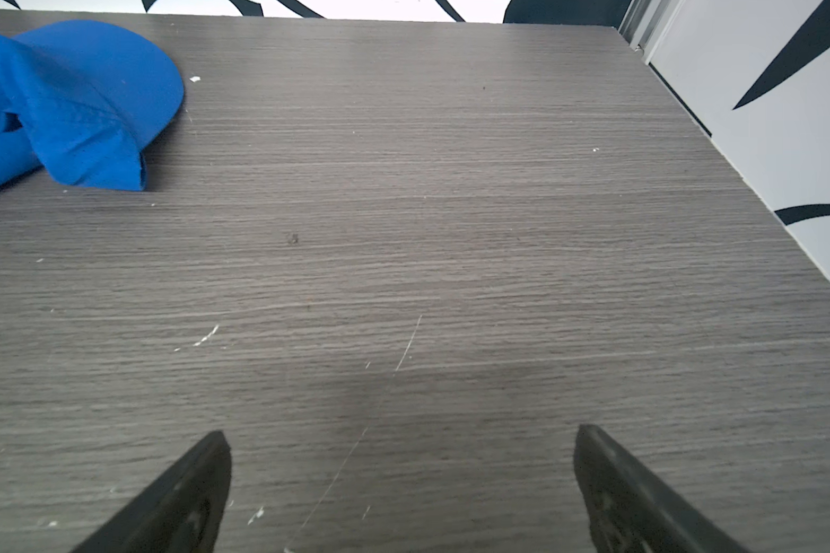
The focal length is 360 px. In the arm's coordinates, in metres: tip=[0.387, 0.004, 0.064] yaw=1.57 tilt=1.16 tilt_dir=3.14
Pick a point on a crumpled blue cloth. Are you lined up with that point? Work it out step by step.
Crumpled blue cloth: at (27, 103)
Spot straight below the gripper: (399, 476)
Error right in the picture: about -0.180 m
Error up in the picture: about 0.136 m
Picture right, in the arm's axes = (cos(yaw), sin(yaw)) = (cos(1.57), sin(1.57)) = (0.001, 1.000)
Picture up, in the arm's axes = (-sin(yaw), cos(yaw)) = (-1.000, 0.001)
Move = error right * picture right + error up * picture up = -0.180 * (0.001, 1.000) + 0.136 * (-1.000, 0.001) = (-0.136, -0.180) m
Target = tip + move = (0.387, 0.004) + (-0.136, -0.180) = (0.251, -0.176) m
Length of the move = sqrt((-0.136)^2 + (-0.180)^2) = 0.226 m
Lined up (within 0.02 m)? 0.226 >= 0.02, so no
